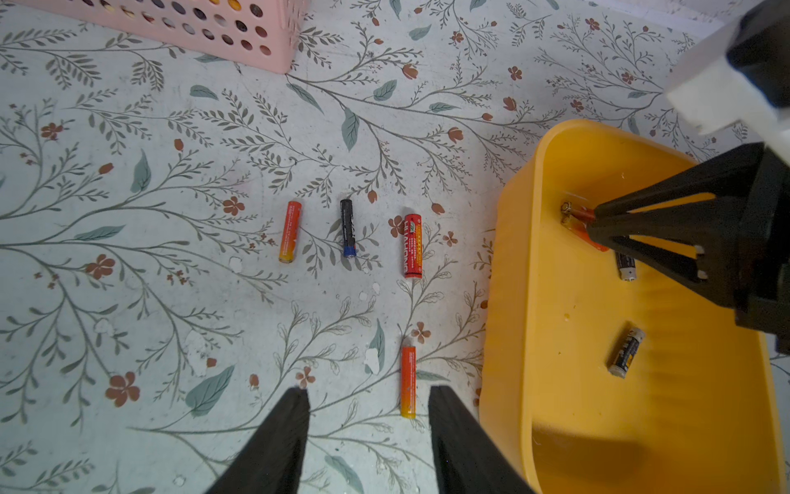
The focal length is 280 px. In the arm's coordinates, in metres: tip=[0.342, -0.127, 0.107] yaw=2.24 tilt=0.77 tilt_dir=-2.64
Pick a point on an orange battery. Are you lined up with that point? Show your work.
Orange battery: at (294, 206)
Spot straight below the gripper: (352, 366)
Gap right in the picture ≈ -0.047 m
Gap up in the picture ≈ 0.106 m
Picture right, in the arm's axes = (cos(yaw), sin(yaw)) = (cos(2.24), sin(2.24)) = (-0.620, 0.784)
Picture up, in the arm's axes = (-sin(yaw), cos(yaw)) = (-0.784, -0.620)
Move = gap right · picture right + gap up · picture up = -0.047 · (-0.620, 0.784) + 0.106 · (-0.784, -0.620) = (-0.054, -0.103) m
New position = tip + move = (0.342, -0.127) + (-0.054, -0.103) = (0.288, -0.230) m
Distance to move = √((-0.054)² + (-0.103)²) = 0.116 m
Lined up (within 0.02 m)? 0.116 ≥ 0.02, so no
